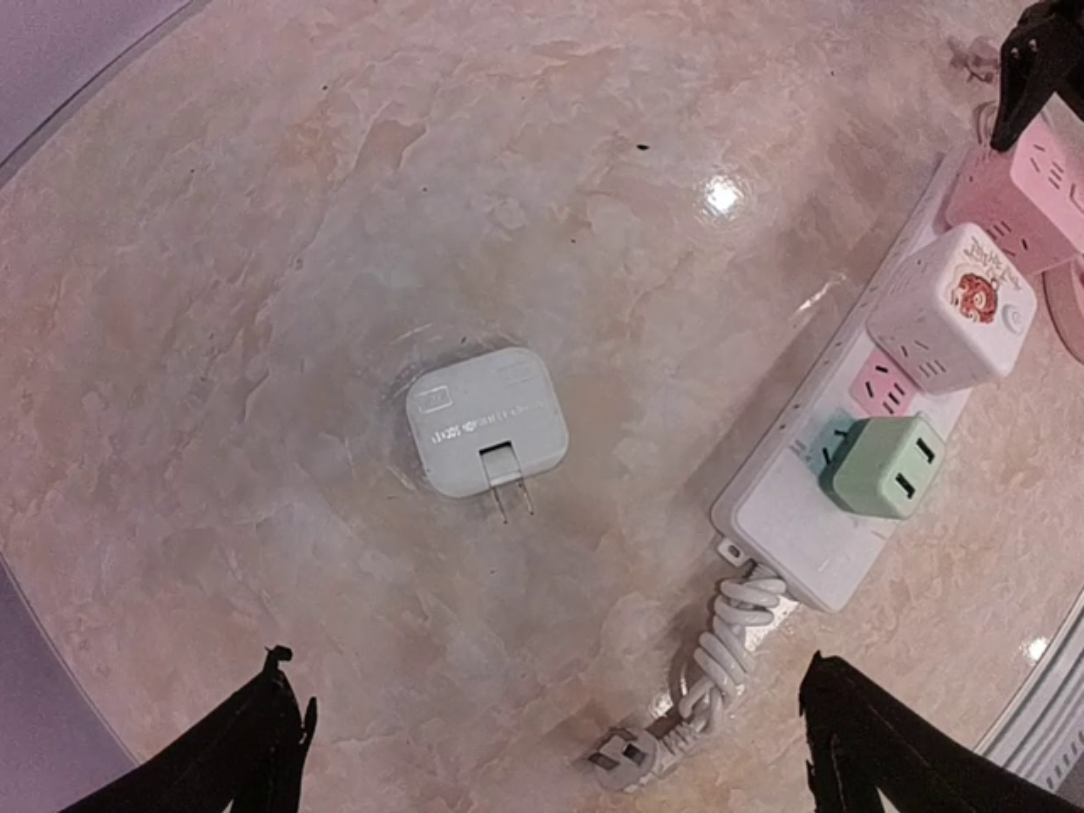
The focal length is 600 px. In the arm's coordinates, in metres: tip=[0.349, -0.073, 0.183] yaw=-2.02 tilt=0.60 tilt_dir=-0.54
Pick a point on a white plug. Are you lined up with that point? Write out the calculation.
White plug: pixel (486, 420)
Going straight down, the gripper lands at: (524, 573)
Error right in the picture: about -0.016 m
Error up in the picture: about 0.069 m
Picture right, in the arm's axes = (cos(yaw), sin(yaw)) = (cos(-2.02), sin(-2.02)) = (-0.434, -0.901)
Picture up, in the arm's axes = (-sin(yaw), cos(yaw)) = (0.901, -0.434)
Move = error right * picture right + error up * picture up = -0.016 * (-0.434, -0.901) + 0.069 * (0.901, -0.434) = (0.069, -0.016) m
Target = tip + move = (0.349, -0.073) + (0.069, -0.016) = (0.418, -0.089) m
Distance to move = sqrt(0.069^2 + (-0.016)^2) = 0.071 m
Lined up (within 0.02 m)? 0.071 >= 0.02, so no
